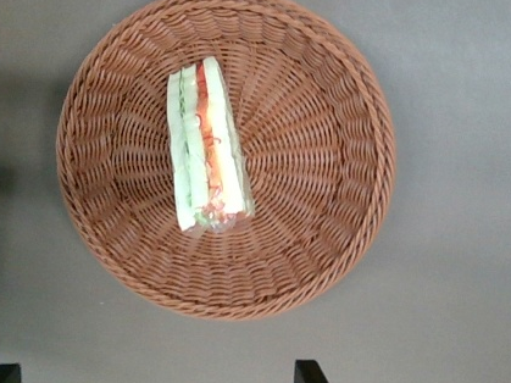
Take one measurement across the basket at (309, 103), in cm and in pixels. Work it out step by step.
Physical size ≈ 29.0 cm
Opposite edges: (58, 171), (393, 137)
Size in the image = √((393 - 58)² + (171 - 137)²) = 337 px
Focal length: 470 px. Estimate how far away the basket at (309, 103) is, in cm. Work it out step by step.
Depth = focal length × physical size / size in the image = 470 × 29.0 / 337 = 40.4 cm
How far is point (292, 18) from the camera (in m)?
0.369
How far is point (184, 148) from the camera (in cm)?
36.9
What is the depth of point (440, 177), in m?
0.451
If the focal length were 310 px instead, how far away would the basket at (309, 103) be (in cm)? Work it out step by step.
Depth = focal length × physical size / size in the image = 310 × 29.0 / 337 = 26.7 cm
